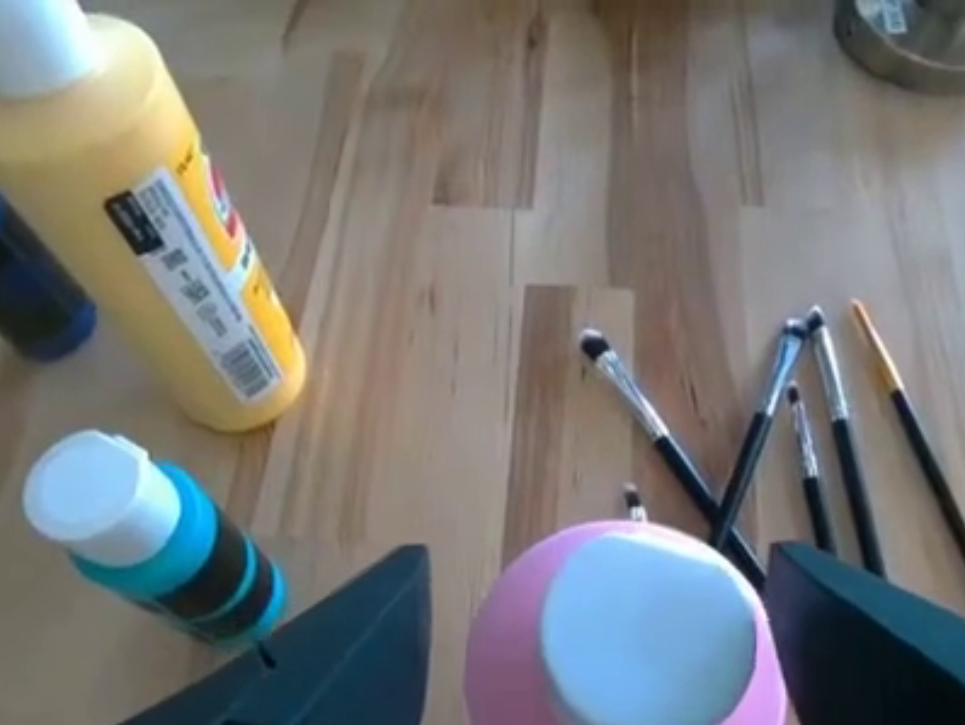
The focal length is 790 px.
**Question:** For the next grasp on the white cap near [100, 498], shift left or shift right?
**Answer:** left

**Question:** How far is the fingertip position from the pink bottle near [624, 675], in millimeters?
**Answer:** 19

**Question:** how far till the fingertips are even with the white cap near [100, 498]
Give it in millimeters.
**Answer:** 61

